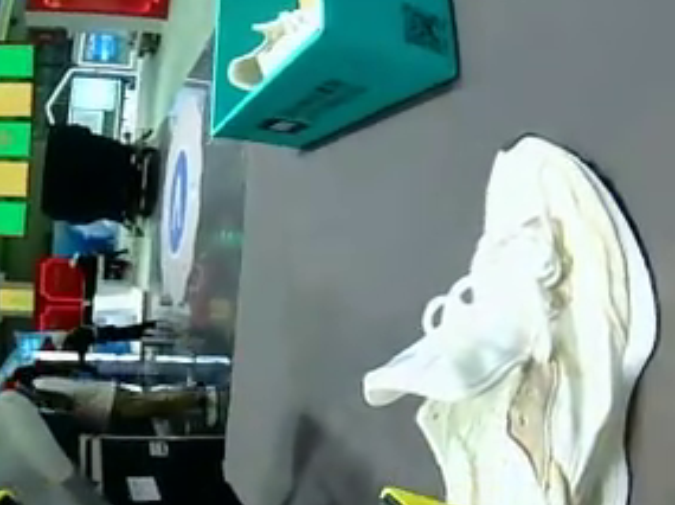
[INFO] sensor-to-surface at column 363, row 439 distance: 52.7 cm.
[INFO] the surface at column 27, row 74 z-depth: 685.1 cm.
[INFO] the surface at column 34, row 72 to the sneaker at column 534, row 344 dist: 884.5 cm.
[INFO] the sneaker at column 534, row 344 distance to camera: 23.4 cm.
